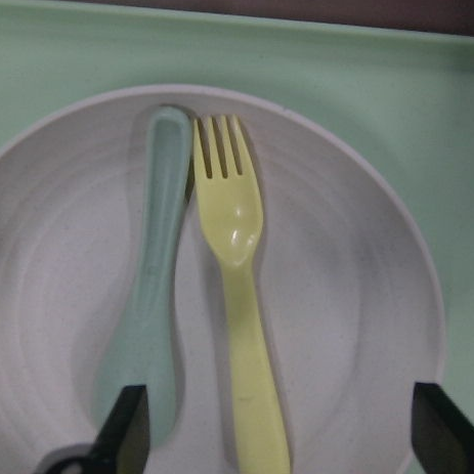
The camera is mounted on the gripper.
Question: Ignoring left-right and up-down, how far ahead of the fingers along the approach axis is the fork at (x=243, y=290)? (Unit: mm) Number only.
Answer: 35

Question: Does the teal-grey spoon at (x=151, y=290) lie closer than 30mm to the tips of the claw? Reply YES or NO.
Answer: NO

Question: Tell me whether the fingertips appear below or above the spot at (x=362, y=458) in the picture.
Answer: above

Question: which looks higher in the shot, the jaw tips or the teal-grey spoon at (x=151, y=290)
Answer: the teal-grey spoon at (x=151, y=290)

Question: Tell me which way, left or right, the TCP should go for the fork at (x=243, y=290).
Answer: left

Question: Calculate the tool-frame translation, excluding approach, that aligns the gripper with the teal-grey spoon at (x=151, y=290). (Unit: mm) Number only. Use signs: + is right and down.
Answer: -51, -29

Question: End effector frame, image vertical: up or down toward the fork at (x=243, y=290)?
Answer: up

